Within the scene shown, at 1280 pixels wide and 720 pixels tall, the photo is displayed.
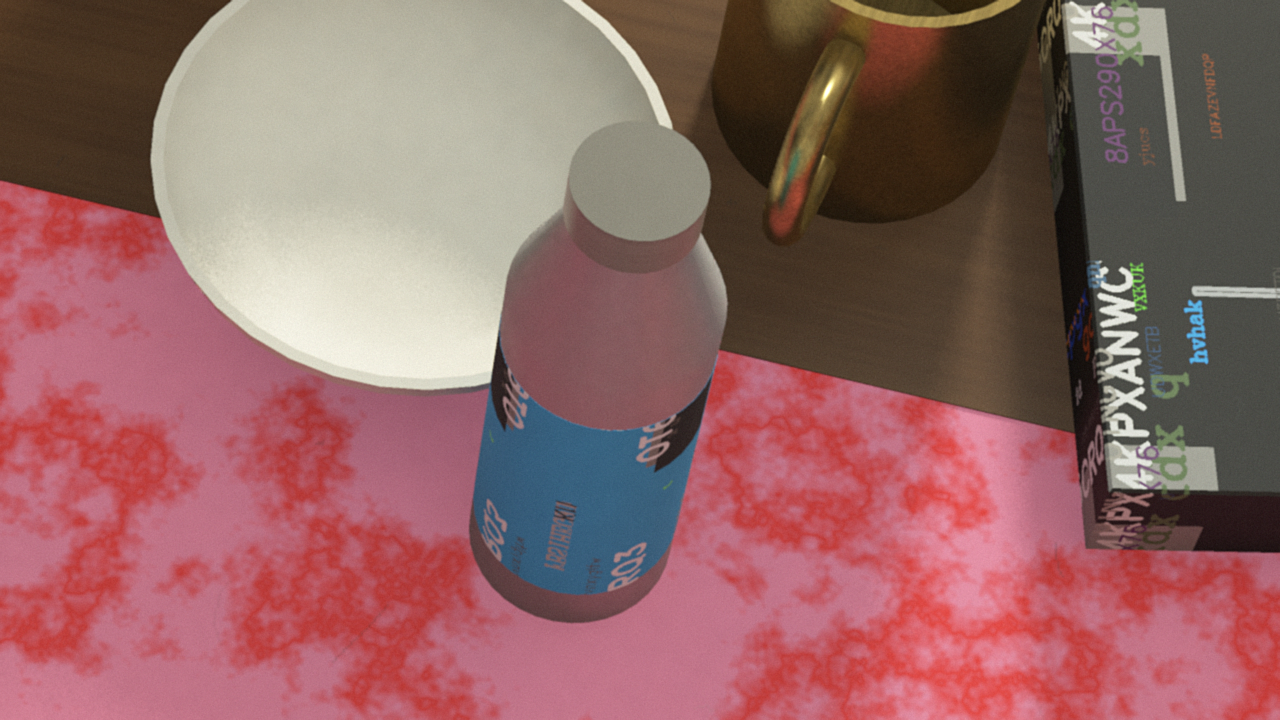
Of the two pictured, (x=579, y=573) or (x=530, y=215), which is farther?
(x=530, y=215)

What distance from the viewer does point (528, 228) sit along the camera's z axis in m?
1.094

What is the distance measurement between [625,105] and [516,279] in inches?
5.67

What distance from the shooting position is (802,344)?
1.090 m

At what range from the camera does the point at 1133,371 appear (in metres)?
1.060

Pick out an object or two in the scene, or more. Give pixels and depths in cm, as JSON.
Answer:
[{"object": "mug", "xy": [866, 102], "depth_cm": 106.4}, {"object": "bottle", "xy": [600, 381], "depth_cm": 94.8}]

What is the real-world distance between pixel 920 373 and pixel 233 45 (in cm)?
18.9

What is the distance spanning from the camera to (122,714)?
1.020 meters

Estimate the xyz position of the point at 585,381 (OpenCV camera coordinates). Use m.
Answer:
(-0.012, 0.005, 0.949)

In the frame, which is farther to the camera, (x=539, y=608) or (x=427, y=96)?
(x=427, y=96)

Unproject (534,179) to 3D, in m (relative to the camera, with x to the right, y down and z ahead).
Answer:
(-0.026, -0.045, 1.101)

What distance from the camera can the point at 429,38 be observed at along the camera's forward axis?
3.633ft

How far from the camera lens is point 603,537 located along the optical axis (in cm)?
100.7

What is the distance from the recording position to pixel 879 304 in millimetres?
1098

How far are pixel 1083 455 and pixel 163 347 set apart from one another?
22.6 cm

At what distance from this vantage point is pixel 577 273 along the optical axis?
3.065 feet

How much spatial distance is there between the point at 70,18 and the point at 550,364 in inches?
8.87
